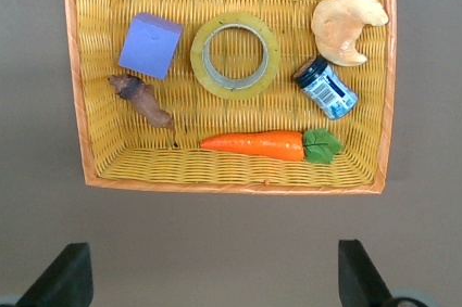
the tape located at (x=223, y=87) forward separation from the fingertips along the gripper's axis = 0.377 metres
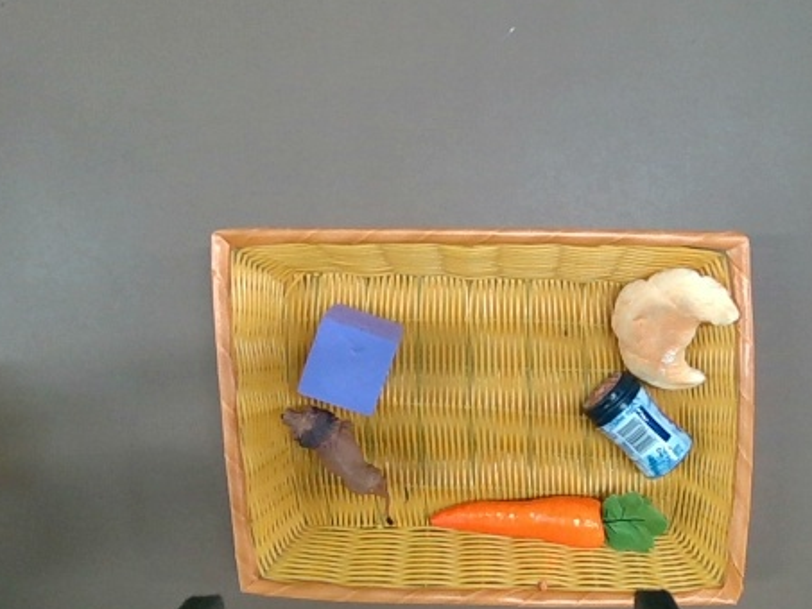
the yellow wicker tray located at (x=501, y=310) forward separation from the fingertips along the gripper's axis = 0.414 metres
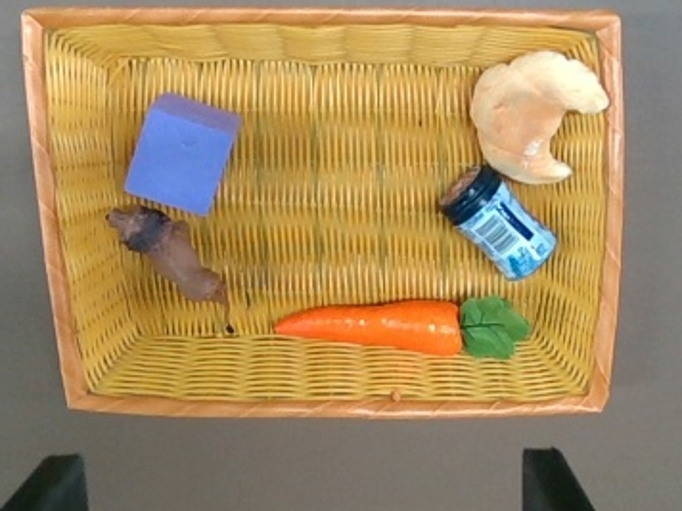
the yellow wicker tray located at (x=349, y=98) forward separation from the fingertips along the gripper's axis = 0.400 metres
